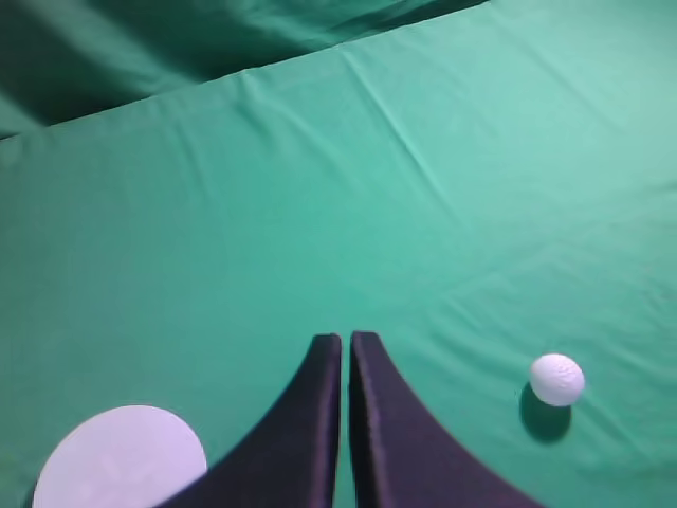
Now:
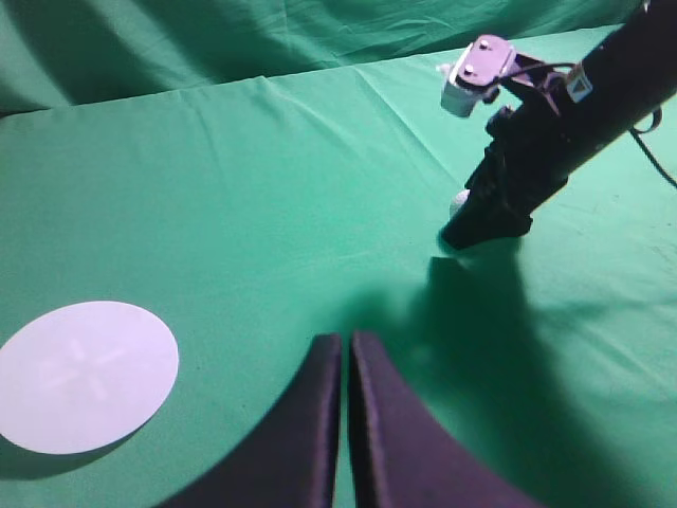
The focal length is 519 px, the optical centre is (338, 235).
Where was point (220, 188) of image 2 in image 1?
[215, 238]
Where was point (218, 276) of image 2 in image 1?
[228, 356]
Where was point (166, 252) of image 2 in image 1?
[173, 328]
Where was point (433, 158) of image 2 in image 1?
[428, 181]
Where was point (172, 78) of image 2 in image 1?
[146, 83]
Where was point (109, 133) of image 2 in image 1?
[87, 167]
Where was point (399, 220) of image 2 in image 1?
[398, 269]
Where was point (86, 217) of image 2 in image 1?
[84, 288]
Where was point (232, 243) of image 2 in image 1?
[236, 312]
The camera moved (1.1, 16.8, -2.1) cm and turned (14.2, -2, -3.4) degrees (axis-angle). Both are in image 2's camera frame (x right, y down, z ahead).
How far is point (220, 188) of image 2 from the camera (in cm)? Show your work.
Match in image 1: (215, 238)
Lens distortion: small
With the camera's turn undone = (215, 238) rotated by (-14.2, 2, 3.4) degrees = (227, 362)
Disparity in y = 362 - 188 = 174 px
Pixels from centre = 362 - 235 = 127 px
Depth = (focal length * move down - pixels from centre * move ahead) / disparity = (519 * 16.8 - 127 * (-2.1)) / 174 = (8719.2 - (-266.7)) / 174 = 8985.9 / 174 = 51.6 cm
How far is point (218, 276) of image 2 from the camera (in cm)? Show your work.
Match in image 1: (228, 356)
Lens distortion: small
With the camera's turn undone = (228, 356) rotated by (-14.2, 2, 3.4) degrees = (226, 494)
Disparity in y = 494 - 276 = 218 px
Pixels from centre = 494 - 235 = 259 px
Depth = (focal length * move down - pixels from centre * move ahead) / disparity = (519 * 16.8 - 259 * (-2.1)) / 218 = (8719.2 - (-543.9)) / 218 = 9263.1 / 218 = 42.5 cm
